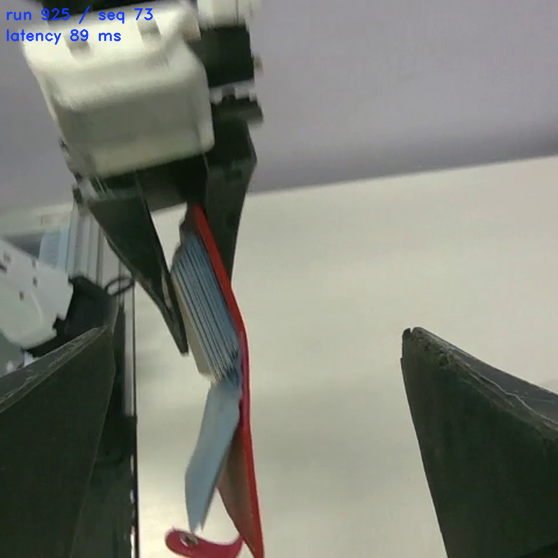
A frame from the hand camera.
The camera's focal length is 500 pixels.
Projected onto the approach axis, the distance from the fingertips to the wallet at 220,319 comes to five centimetres.
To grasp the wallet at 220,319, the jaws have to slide left.
